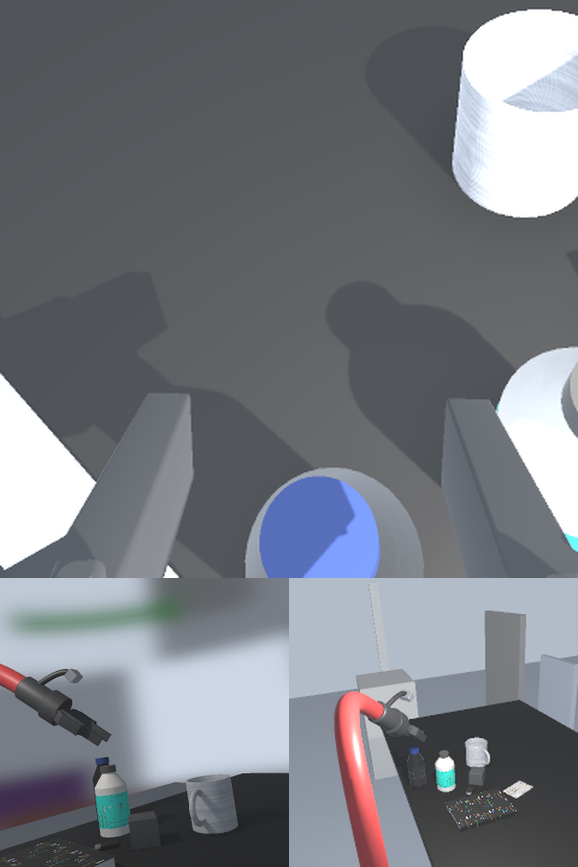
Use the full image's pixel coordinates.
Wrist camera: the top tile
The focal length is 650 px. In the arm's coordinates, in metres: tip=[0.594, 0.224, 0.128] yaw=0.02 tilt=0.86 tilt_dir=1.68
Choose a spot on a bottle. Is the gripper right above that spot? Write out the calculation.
Bottle: at (333, 530)
Going straight down, the gripper lands at: (332, 482)
Error right in the picture ≈ 0.000 m
Error up in the picture ≈ -0.012 m
Picture right, in the arm's axes = (cos(yaw), sin(yaw)) = (cos(0.02), sin(0.02)) = (1.000, 0.020)
Picture up, in the arm's axes = (-sin(yaw), cos(yaw)) = (-0.020, 1.000)
Move = error right × picture right + error up × picture up = 0.000 × (1.000, 0.020) + (-0.012) × (-0.020, 1.000) = (0.000, -0.012) m
Goal = tip + move = (0.594, 0.224) + (0.000, -0.012) = (0.594, 0.212) m
Distance to move = √(0.000² + (-0.012)²) = 0.012 m
Lined up (within 0.02 m)? 0.012 < 0.02, so yes
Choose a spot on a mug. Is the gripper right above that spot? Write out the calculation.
Mug: at (546, 146)
Going straight down, the gripper lands at: (332, 482)
Error right in the picture ≈ 0.101 m
Error up in the picture ≈ 0.173 m
Picture right, in the arm's axes = (cos(yaw), sin(yaw)) = (cos(0.02), sin(0.02)) = (1.000, 0.020)
Picture up, in the arm's axes = (-sin(yaw), cos(yaw)) = (-0.020, 1.000)
Move = error right × picture right + error up × picture up = 0.101 × (1.000, 0.020) + 0.173 × (-0.020, 1.000) = (0.098, 0.175) m
Goal = tip + move = (0.594, 0.224) + (0.098, 0.175) = (0.692, 0.399) m
Distance to move = √(0.098² + 0.175²) = 0.201 m
Lined up (within 0.02 m)? 0.201 ≥ 0.02, so no
